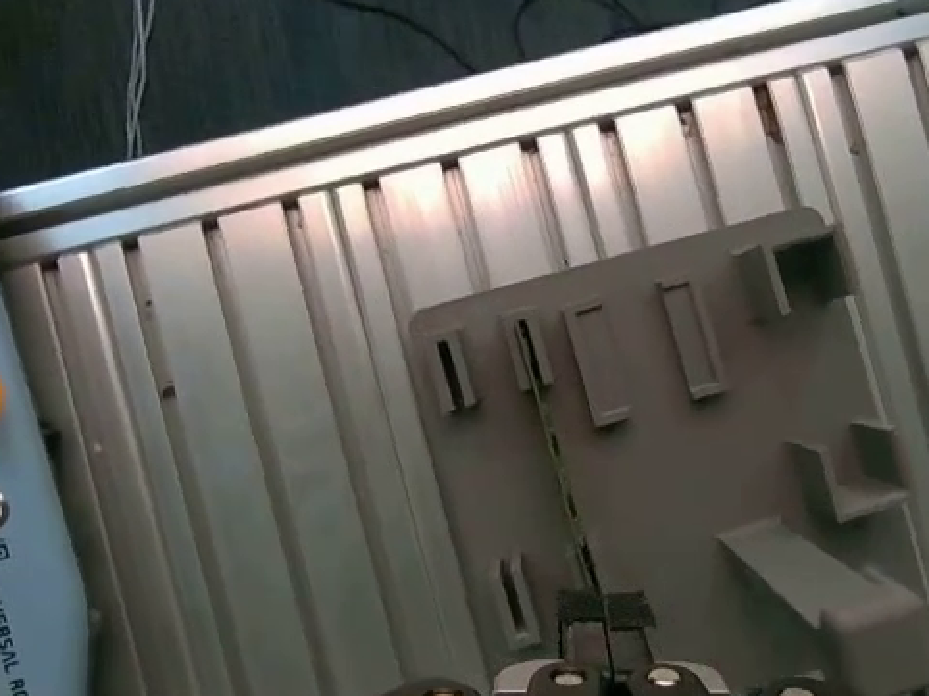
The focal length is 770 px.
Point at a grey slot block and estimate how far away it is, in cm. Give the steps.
Pixel: (643, 331)
Opposite edges: (459, 552), (894, 439)
Apparent size = √((894 − 459)² + (552 − 439)²) = 449 px
True size ≈ 20.6 cm
Depth = focal length × true size / apparent size = 770 × 20.6 / 449 = 35.3 cm
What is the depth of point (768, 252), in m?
0.33
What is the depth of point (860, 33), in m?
0.38
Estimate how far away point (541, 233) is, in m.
0.37
